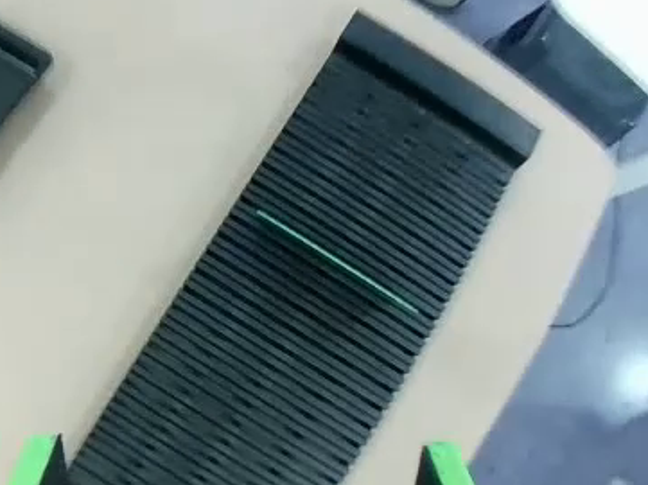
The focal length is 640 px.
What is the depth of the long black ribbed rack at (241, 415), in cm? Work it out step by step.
Real size ~ 17.4 cm
Edge pixels: (187, 278), (386, 403)
Apparent size = sqrt((386 - 187)**2 + (403 - 278)**2) = 235 px
Depth = focal length * real size / apparent size = 640 * 17.4 / 235 = 47.4 cm
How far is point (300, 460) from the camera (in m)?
0.46
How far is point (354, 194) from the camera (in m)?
0.48
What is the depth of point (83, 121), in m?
0.50
